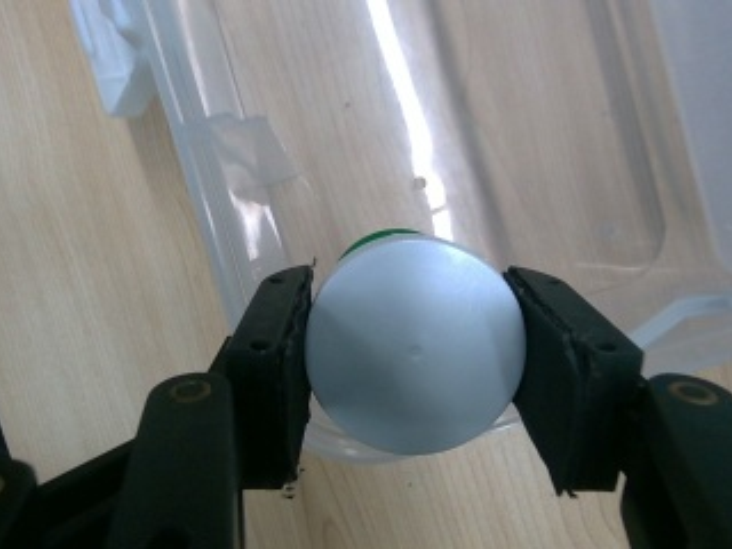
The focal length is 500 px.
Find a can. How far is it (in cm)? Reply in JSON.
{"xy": [412, 353], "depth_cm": 8.4}
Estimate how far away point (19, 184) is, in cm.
22.7
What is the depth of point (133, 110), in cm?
17.5
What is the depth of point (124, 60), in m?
0.16
